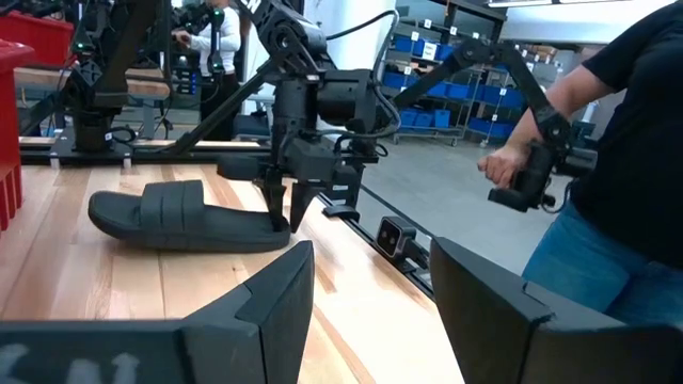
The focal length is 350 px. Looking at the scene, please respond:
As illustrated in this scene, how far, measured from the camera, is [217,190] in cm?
61.3

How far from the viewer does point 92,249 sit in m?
0.40

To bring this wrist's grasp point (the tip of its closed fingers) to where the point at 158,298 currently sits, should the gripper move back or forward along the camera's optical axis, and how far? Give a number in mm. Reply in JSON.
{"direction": "forward", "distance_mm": 231}

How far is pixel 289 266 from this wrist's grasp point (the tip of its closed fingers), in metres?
0.04

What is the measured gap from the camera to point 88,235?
421mm

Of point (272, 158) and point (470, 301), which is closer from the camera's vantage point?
point (470, 301)

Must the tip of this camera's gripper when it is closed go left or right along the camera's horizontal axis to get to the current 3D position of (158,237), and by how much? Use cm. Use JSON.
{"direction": "left", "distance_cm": 21.8}

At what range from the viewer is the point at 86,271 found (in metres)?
0.36

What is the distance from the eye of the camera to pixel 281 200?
47.3 cm

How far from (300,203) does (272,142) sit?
0.299 feet

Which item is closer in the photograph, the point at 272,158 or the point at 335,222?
the point at 272,158

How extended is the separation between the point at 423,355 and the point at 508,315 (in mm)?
294

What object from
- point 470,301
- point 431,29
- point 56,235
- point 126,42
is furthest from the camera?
point 431,29

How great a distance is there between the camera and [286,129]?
1.445 feet

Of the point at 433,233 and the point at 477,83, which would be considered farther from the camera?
the point at 477,83

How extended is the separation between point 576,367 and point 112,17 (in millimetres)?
700

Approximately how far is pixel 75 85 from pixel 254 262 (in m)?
0.47

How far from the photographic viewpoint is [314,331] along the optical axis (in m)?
0.33

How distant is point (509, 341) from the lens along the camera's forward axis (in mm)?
65

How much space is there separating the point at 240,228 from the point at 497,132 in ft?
18.32

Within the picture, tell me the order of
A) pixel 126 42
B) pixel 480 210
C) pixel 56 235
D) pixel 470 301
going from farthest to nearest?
pixel 480 210
pixel 126 42
pixel 56 235
pixel 470 301

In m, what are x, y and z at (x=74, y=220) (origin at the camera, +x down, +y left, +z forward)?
(0.032, 0.356, 0.450)

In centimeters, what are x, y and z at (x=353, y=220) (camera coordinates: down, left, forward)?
(4.1, -1.6, 58.9)

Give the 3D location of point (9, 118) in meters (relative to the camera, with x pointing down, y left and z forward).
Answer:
(-0.093, 0.403, 0.411)

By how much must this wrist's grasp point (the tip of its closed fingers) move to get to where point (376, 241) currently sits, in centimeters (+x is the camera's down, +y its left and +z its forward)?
(4.8, -3.6, 39.6)

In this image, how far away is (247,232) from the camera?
1.447 ft

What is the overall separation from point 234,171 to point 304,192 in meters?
0.10
